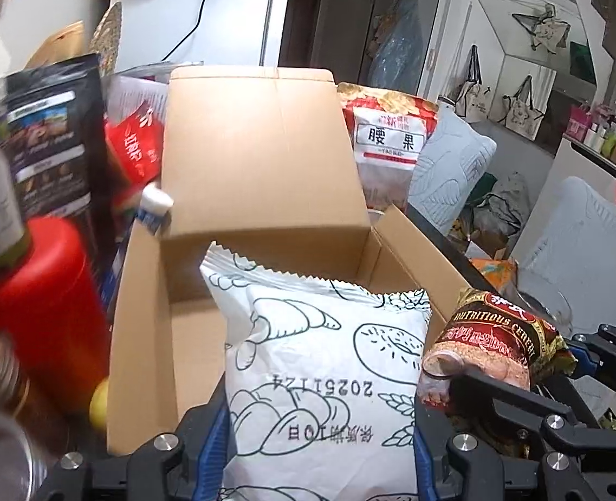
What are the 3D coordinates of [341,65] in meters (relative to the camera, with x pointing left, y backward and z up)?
(-0.322, -2.941, 1.853)

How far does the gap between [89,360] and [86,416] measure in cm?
6.4

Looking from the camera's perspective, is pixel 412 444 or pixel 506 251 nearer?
pixel 412 444

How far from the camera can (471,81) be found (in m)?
1.721

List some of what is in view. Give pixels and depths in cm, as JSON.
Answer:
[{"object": "white pastry bag", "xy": [319, 407], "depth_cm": 7.3}, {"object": "open cardboard box", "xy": [259, 163], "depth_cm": 36.2}]

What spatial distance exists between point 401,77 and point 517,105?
0.940m

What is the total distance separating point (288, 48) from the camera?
3232mm

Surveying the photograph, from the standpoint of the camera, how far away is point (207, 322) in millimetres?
335

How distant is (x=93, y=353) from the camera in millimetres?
215

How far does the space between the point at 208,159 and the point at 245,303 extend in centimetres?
29.6

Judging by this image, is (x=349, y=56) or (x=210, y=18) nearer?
(x=210, y=18)

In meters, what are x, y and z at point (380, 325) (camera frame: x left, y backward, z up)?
(-0.020, -0.088, -0.020)

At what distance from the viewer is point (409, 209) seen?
0.668m

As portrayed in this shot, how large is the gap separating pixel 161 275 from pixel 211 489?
9.88 inches

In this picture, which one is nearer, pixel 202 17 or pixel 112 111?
pixel 112 111

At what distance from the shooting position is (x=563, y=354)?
119mm

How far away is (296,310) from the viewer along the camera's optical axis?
8.6cm

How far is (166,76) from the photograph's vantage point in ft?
1.425
